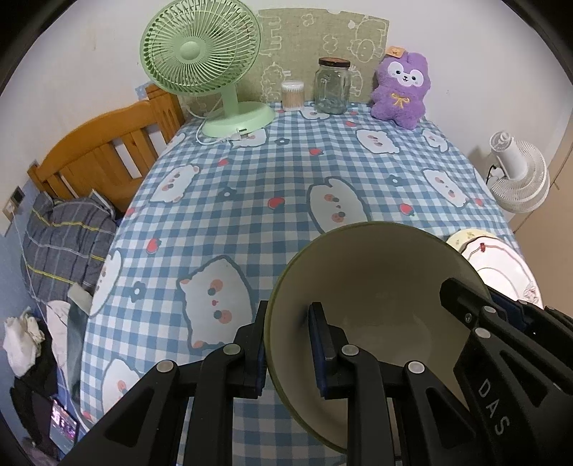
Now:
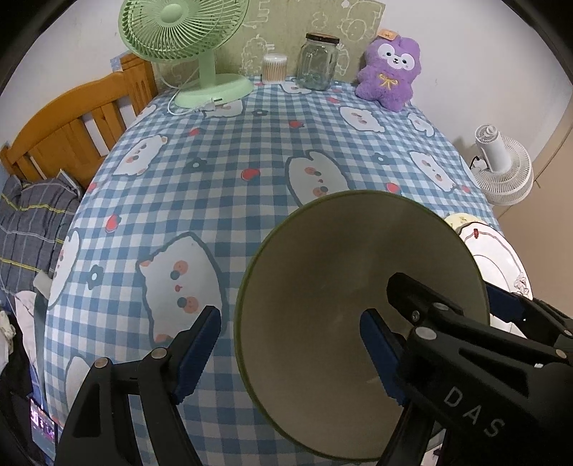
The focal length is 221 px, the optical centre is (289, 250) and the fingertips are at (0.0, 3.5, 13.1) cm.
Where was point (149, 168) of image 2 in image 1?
[184, 196]
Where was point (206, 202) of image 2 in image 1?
[237, 229]
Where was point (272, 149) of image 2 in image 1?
[294, 178]
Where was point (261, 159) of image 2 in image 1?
[285, 188]
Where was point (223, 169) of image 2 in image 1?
[251, 197]
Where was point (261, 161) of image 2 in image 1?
[285, 190]
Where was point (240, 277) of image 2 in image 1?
[268, 294]
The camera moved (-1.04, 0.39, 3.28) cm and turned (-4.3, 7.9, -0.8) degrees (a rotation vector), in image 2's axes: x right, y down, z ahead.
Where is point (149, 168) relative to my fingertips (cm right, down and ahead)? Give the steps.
In image 1: (184, 196)
Lens distortion: too large to triangulate
Depth ≈ 24.3 cm
Right of the camera ≈ -19.3 cm
Down from the camera ≈ -11.2 cm
Offset = (right, down, depth) − fingertips = (-19.3, -11.2, 24.3) − (0.0, 3.5, 13.1) = (-19.3, -14.7, 11.2) cm
Between the fingers? no
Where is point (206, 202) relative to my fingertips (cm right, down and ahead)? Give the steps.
In image 1: (237, 229)
Lens distortion: small
Without the rotation = (237, 229) rotated by (4.3, -7.9, 0.8) degrees = (203, 210)
Disparity in y = 210 − 202 = 8 px, too small to triangulate
Depth ≈ 22.3 cm
Right of the camera ≈ -9.0 cm
Down from the camera ≈ -5.2 cm
Offset = (right, down, depth) − fingertips = (-9.0, -5.2, 22.3) − (0.0, 3.5, 13.1) = (-9.0, -8.7, 9.2) cm
Between the fingers? no
